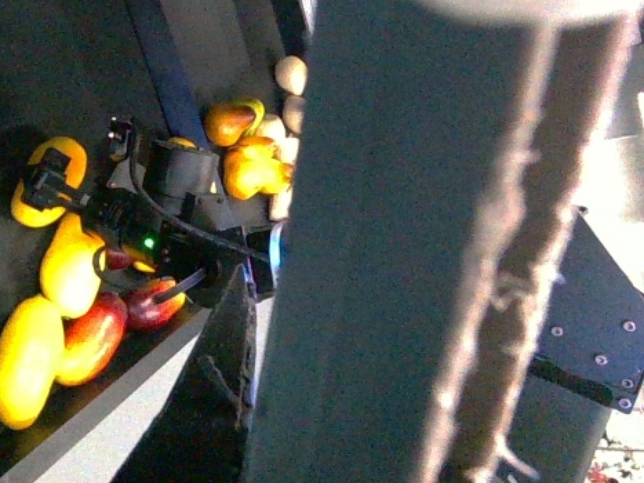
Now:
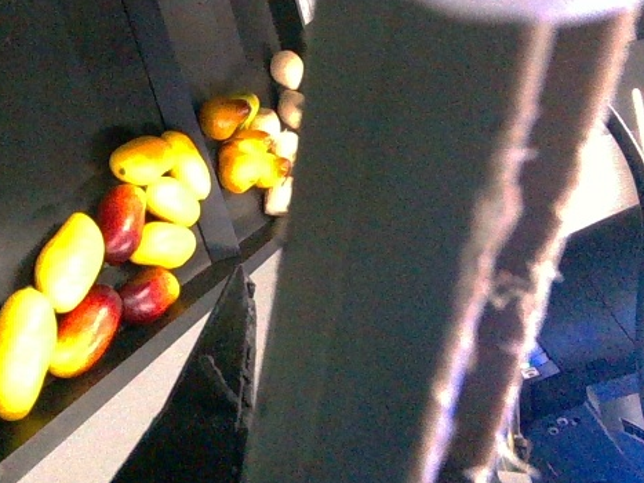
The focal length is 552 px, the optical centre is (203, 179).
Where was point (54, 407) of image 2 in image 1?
[60, 416]
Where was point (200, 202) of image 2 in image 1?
hidden
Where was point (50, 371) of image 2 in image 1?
[56, 380]
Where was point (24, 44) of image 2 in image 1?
[29, 49]
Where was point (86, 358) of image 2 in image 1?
[92, 365]
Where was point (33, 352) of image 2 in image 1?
[40, 360]
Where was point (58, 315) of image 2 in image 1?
[65, 322]
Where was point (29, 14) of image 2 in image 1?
[34, 19]
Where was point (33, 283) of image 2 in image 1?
[39, 290]
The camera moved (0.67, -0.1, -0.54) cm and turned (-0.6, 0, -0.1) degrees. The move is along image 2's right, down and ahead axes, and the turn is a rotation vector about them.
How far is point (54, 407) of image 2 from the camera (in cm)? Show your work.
Same point in image 1: (60, 416)
Lens distortion: small
With the camera's turn undone = (60, 416) rotated by (0.6, 0, 0.1) degrees = (60, 409)
Disparity in x = 60 - 54 = 6 px, too small to triangulate
Depth ≈ 52.1 cm
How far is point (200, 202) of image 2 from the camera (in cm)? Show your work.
Same point in image 1: hidden, so can't triangulate
Depth ≈ 82.4 cm
